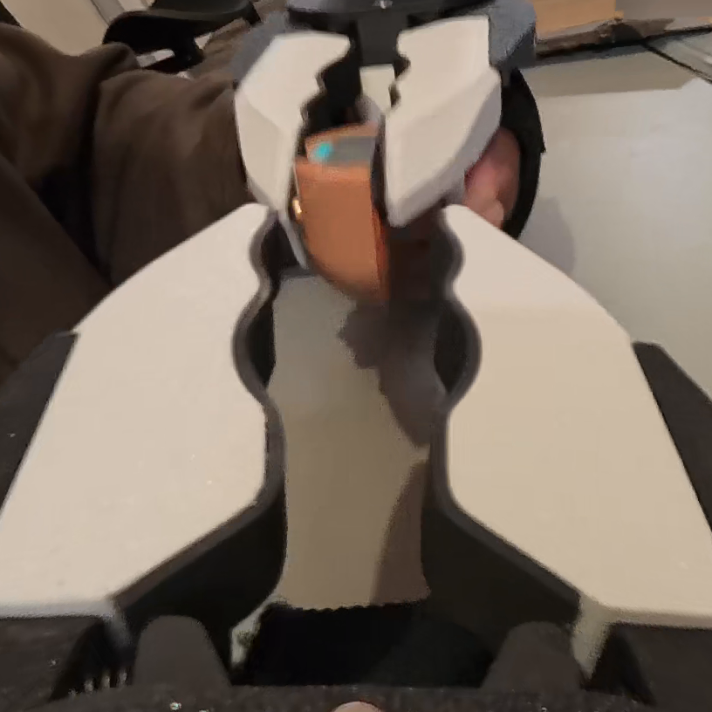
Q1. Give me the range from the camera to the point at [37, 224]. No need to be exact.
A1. about 37 centimetres

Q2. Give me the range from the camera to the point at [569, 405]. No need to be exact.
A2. about 9 centimetres

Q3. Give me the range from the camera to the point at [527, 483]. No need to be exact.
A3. about 8 centimetres

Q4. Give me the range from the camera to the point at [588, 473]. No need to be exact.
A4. about 8 centimetres

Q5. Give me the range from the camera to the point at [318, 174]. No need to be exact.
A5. about 13 centimetres

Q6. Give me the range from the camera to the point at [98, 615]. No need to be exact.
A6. about 7 centimetres

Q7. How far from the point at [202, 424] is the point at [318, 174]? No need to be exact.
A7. about 7 centimetres

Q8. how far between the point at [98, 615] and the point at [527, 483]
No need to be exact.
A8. about 4 centimetres

